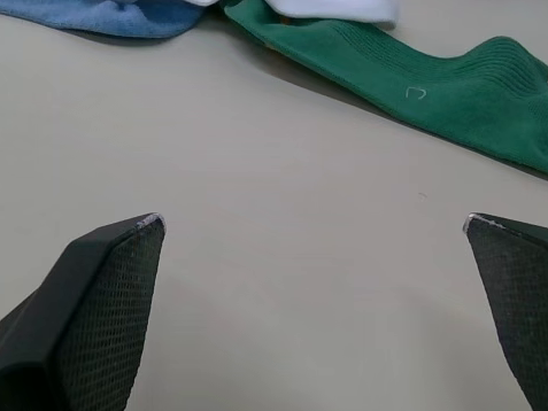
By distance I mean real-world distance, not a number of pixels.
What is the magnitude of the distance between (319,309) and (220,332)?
0.102ft

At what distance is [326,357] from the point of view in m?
0.12

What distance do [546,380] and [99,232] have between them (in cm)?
8.0

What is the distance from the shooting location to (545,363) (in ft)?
0.24

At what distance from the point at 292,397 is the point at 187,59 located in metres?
0.17

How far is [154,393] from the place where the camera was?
0.10 meters

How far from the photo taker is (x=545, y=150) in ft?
0.65

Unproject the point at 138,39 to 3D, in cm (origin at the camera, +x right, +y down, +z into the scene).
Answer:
(-6.9, -8.4, 22.5)

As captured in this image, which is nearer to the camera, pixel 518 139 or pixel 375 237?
pixel 375 237

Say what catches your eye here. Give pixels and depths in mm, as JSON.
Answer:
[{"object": "green sock", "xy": [454, 92], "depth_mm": 213}]

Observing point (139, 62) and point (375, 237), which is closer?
point (375, 237)

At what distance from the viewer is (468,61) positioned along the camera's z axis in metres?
0.24

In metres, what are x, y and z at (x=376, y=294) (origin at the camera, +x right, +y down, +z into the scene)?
(0.031, 0.027, 0.137)

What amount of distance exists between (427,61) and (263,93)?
100 millimetres

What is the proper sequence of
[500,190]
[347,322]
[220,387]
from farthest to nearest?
1. [500,190]
2. [347,322]
3. [220,387]

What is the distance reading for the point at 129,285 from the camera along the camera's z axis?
8.1cm

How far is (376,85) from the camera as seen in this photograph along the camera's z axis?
213mm

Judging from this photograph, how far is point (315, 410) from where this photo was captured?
111 mm
